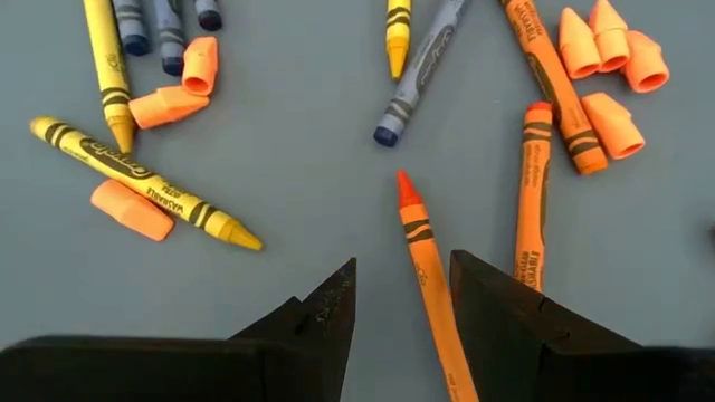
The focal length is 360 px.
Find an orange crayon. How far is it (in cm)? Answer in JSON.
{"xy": [542, 56], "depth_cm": 12.6}
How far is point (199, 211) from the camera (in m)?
0.119
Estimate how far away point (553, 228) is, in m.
0.122
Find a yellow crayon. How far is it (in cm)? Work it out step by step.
Location: (53, 132)
Opposite edges: (34, 119), (261, 247)
Apparent size = sqrt((261 - 34)**2 + (247 - 119)**2) = 261 px
Real size ~ 9.3 cm
Depth = focal length * real size / apparent size = 360 * 9.3 / 261 = 12.8 cm
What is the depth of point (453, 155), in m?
0.127
